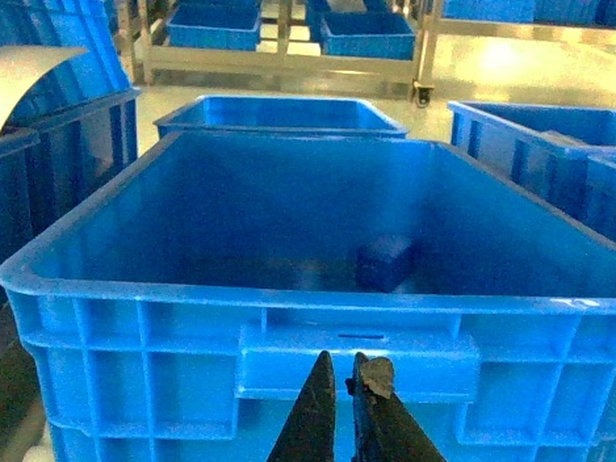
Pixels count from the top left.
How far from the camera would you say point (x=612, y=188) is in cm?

55.4

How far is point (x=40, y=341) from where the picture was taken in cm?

22.4

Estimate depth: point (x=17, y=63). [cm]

56.2

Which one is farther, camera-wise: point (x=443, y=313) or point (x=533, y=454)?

point (x=533, y=454)

